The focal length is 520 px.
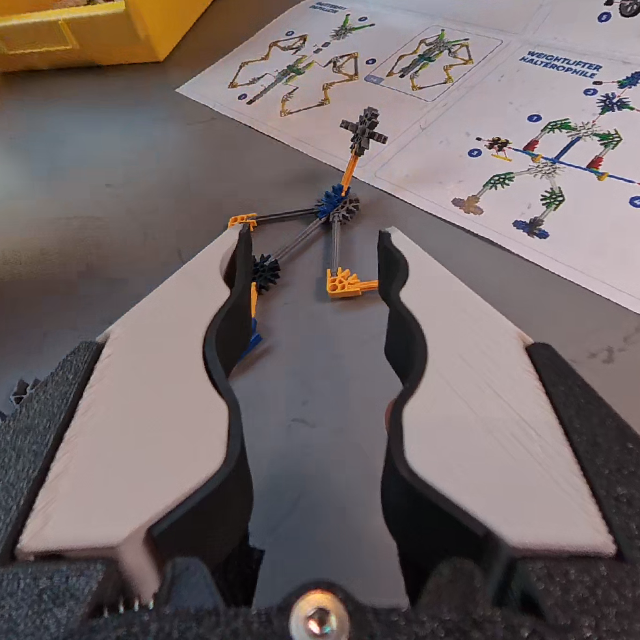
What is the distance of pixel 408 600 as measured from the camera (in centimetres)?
15.9

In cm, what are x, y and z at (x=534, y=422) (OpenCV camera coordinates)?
(3.2, 1.5, 8.0)

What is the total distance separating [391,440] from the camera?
3.06 inches

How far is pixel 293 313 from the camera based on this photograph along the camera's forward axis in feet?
0.753

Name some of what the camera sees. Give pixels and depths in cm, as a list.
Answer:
- grey table (66,171): 34.2 cm

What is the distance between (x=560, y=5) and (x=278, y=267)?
9.39 inches

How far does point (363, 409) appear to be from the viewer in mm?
196

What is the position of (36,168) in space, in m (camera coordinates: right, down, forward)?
(-0.195, -0.105, 0.354)

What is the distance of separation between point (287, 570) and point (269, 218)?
0.533ft

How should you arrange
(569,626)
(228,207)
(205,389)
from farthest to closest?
(228,207)
(205,389)
(569,626)

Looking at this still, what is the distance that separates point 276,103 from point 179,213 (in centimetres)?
10.3

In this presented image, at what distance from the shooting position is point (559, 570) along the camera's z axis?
6.3 centimetres

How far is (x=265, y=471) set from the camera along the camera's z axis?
19.2 cm

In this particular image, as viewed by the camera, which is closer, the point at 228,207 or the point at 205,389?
the point at 205,389

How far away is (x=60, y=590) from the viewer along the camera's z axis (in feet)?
0.197

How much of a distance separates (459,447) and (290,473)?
4.80 inches

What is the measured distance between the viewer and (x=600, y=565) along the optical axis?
63 millimetres
